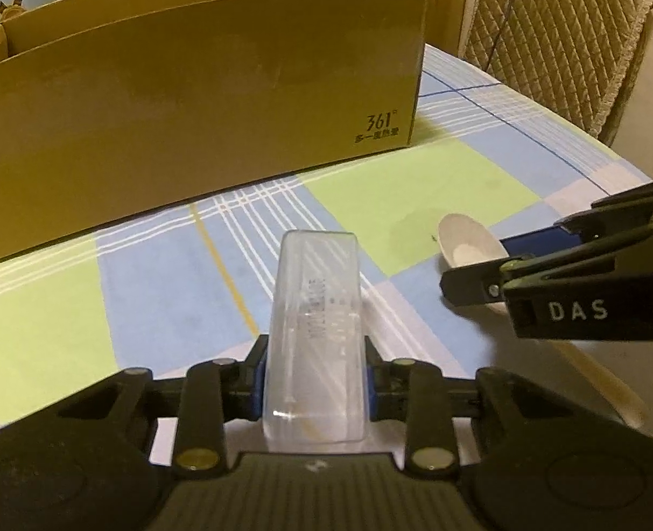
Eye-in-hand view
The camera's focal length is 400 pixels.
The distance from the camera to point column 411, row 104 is 274 mm.
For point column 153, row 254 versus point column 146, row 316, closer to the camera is point column 146, row 316.
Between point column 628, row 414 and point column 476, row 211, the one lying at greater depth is point column 476, row 211.
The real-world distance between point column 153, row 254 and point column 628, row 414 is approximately 283 mm.
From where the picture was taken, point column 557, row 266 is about 121 mm away.
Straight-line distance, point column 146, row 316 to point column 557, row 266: 188 mm.
